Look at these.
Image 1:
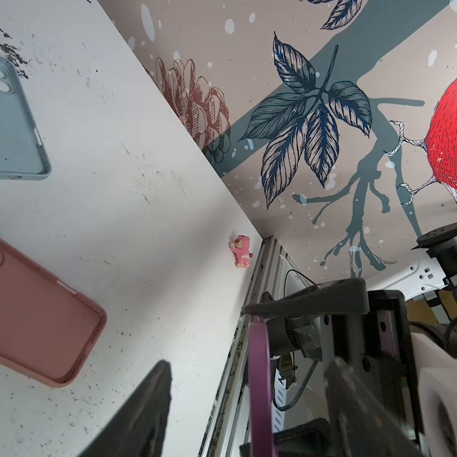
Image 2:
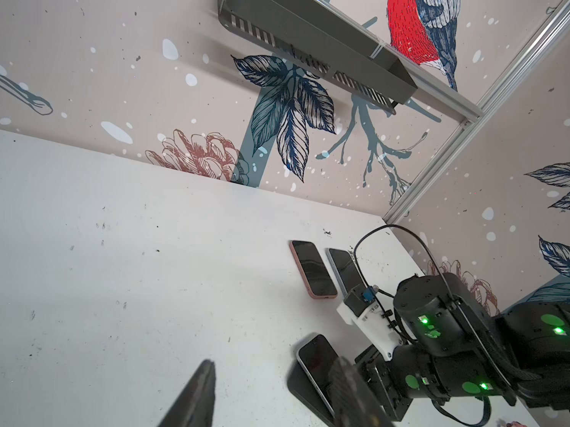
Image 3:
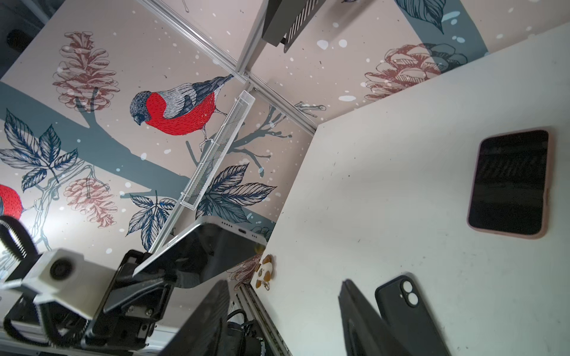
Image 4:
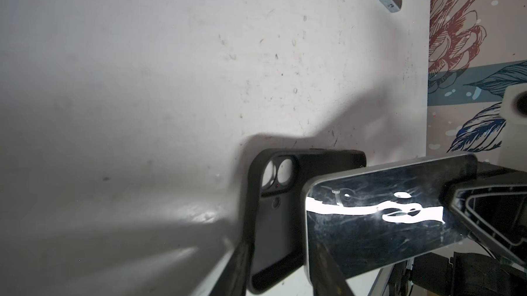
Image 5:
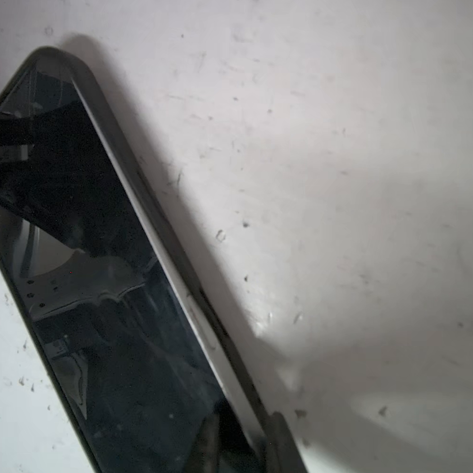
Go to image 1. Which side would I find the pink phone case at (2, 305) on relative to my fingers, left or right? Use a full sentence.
Horizontally, the pink phone case at (2, 305) is offset from the gripper to the left.
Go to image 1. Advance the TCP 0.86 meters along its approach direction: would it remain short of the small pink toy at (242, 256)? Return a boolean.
false
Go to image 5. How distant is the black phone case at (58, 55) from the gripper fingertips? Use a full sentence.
The gap between the jaw tips and the black phone case at (58, 55) is about 0.120 meters.
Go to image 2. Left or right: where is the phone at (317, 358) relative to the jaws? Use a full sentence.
Aligning the TCP with the phone at (317, 358) requires a shift to the right.
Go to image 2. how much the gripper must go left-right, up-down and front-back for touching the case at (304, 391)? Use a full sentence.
The fingertips will meet the case at (304, 391) after a gripper-frame move of 0.050 meters to the right, 0.296 meters down and 0.176 meters forward.
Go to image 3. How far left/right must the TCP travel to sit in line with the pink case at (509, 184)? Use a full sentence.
To line the gripper up with the pink case at (509, 184), it needs to move 0.319 meters to the right.
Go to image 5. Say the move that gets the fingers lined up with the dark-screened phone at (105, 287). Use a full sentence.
Depth aside, aligning with the dark-screened phone at (105, 287) needs a move of 0.046 meters to the left and 0.027 meters up.
